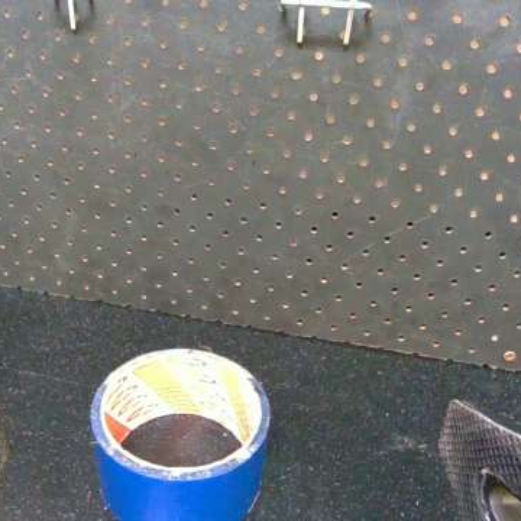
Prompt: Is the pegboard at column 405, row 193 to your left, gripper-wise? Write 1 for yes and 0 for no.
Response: 0

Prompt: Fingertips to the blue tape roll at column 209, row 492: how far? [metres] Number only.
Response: 0.139

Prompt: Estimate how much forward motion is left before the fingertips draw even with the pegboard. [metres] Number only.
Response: 0.231

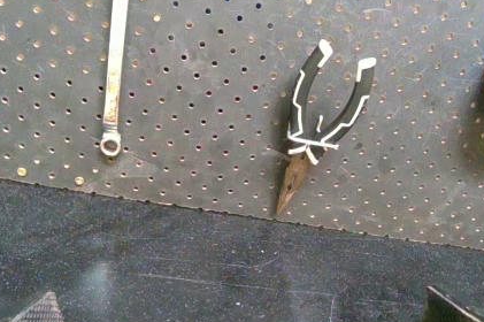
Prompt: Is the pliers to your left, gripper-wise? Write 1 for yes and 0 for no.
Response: 0

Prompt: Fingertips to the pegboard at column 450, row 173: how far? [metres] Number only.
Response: 0.360

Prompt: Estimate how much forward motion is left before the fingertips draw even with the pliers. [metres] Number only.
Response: 0.233

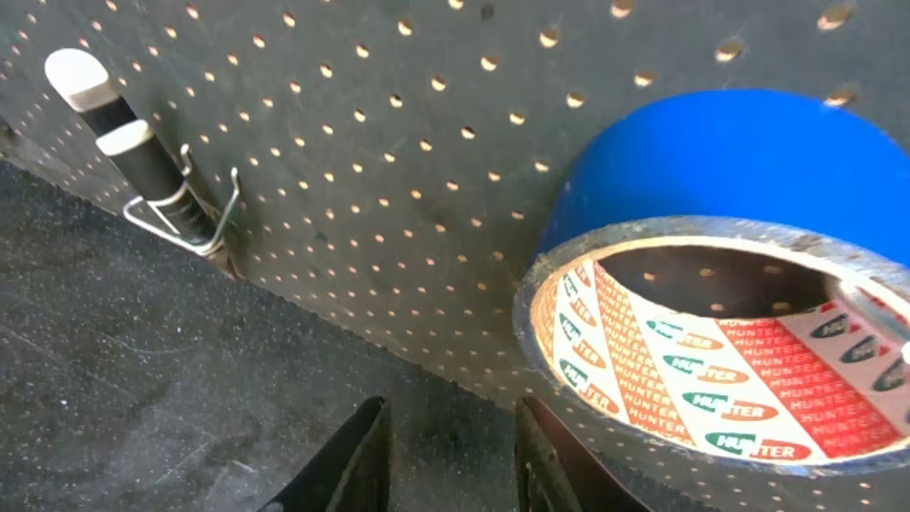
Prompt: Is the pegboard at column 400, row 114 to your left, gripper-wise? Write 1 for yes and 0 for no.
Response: 1

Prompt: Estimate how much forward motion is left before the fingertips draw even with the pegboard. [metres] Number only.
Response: 0.082

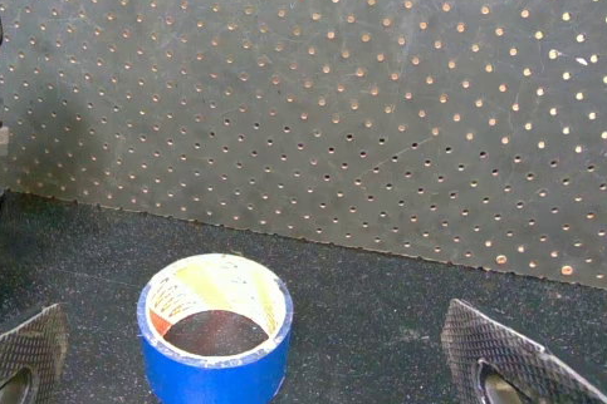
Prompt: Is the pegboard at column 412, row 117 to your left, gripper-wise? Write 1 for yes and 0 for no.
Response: 0

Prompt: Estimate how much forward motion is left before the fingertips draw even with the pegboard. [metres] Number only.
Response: 0.232

